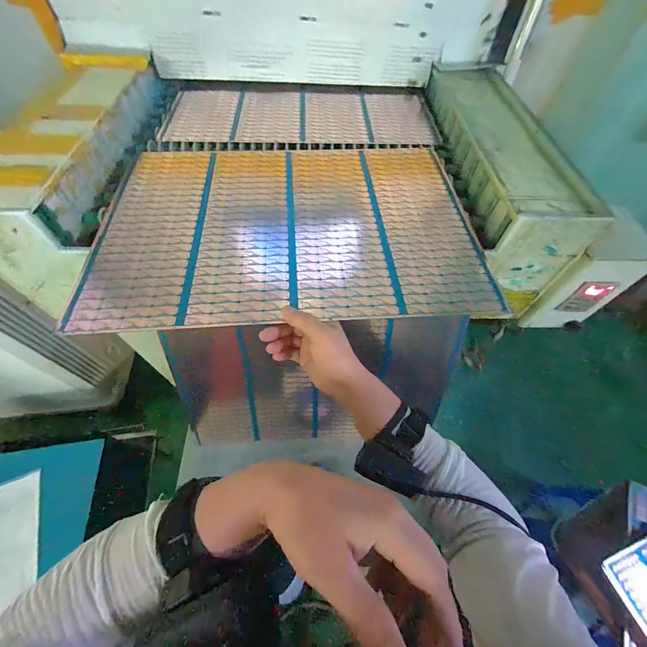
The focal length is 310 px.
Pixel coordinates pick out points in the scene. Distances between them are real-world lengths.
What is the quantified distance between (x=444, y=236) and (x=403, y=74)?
56.2 cm

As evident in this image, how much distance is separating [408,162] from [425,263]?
0.272 m

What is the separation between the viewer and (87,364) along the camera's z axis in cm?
108.9

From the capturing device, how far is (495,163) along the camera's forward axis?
538 millimetres

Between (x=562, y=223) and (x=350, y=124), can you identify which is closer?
(x=562, y=223)

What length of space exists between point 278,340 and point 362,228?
0.790 ft

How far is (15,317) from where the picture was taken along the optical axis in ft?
2.852

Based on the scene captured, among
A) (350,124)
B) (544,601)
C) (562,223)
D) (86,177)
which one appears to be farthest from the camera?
(350,124)

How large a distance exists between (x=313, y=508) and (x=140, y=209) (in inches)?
20.86

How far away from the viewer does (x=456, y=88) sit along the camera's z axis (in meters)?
0.687

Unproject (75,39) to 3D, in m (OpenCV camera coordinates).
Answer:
(-0.562, -0.641, 0.692)

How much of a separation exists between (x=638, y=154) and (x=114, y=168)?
5.023ft

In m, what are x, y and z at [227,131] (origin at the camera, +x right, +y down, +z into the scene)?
(-0.208, -0.417, 0.665)

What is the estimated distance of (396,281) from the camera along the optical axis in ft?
1.457

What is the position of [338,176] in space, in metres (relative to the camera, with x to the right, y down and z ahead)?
(0.028, -0.278, 0.579)

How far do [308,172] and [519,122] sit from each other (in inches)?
17.39

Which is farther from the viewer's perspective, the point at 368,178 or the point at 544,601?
the point at 368,178

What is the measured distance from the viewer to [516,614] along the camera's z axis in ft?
0.770

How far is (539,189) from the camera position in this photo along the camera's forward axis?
510mm

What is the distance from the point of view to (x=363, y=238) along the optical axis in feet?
1.617

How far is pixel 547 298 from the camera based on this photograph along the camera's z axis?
1.953ft

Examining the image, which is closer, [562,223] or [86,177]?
[562,223]

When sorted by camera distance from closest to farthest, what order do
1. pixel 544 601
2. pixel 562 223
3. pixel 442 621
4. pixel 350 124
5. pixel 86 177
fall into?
pixel 442 621 < pixel 544 601 < pixel 562 223 < pixel 86 177 < pixel 350 124
